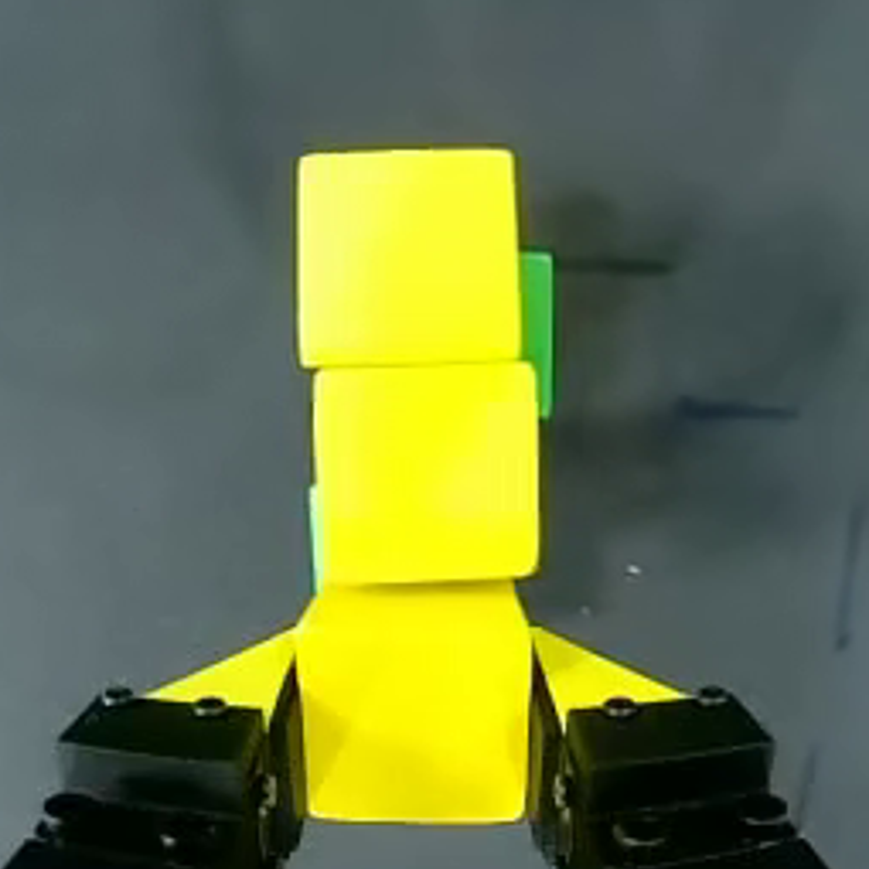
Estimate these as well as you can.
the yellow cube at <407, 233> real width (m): 0.029
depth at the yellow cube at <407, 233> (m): 0.097
